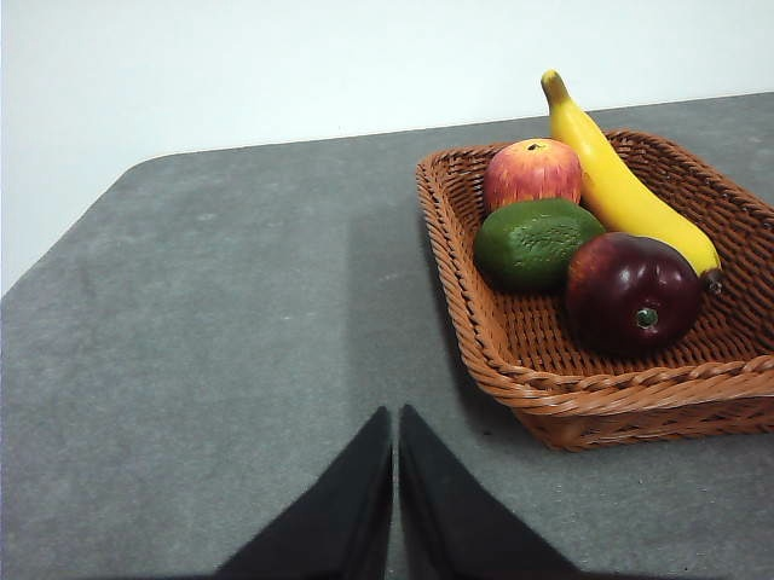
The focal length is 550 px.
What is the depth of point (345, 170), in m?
0.597
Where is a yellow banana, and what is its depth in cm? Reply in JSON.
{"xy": [617, 181], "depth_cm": 37.1}
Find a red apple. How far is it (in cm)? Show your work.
Pixel: (532, 173)
Edges: (484, 178), (581, 168)
Span in the image = sqrt((581 - 484)**2 + (178 - 168)**2) = 98 px
Real span ~ 6.4 cm
Depth = focal length * real span / span in the image = 550 * 6.4 / 98 = 35.9 cm
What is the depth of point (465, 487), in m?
0.086
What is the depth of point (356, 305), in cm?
37.1
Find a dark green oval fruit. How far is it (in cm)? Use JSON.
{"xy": [535, 242], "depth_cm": 32.1}
